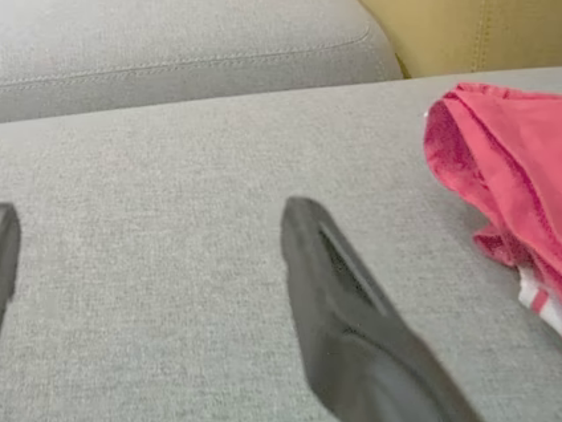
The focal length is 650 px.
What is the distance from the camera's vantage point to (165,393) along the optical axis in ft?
0.718

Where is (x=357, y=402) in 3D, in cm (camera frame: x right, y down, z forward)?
(0.8, 2.3, 8.2)

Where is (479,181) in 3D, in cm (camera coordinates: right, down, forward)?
(7.6, -1.2, 28.0)

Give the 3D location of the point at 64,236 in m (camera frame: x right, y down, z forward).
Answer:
(-0.098, 0.013, 0.287)

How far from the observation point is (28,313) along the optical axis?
0.803ft

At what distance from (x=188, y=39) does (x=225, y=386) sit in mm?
480

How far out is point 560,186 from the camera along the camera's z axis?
258mm

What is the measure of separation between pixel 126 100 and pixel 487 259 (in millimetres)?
426

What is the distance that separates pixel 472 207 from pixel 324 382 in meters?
0.235

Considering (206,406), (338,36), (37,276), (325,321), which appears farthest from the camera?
(338,36)

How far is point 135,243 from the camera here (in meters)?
0.284

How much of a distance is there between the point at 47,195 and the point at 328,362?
26.4cm

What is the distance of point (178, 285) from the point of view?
26.0 cm

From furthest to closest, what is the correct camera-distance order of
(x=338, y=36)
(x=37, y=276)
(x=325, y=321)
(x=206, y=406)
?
1. (x=338, y=36)
2. (x=37, y=276)
3. (x=206, y=406)
4. (x=325, y=321)

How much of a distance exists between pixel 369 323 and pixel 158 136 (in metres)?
0.315

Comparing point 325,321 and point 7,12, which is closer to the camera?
point 325,321

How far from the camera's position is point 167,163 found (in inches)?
13.69

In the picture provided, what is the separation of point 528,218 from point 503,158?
2.6 cm

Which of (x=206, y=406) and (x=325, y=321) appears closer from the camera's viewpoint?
(x=325, y=321)

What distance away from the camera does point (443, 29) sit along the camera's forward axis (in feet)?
2.128

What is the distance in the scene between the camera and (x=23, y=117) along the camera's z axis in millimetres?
610

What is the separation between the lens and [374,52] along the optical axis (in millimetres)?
675
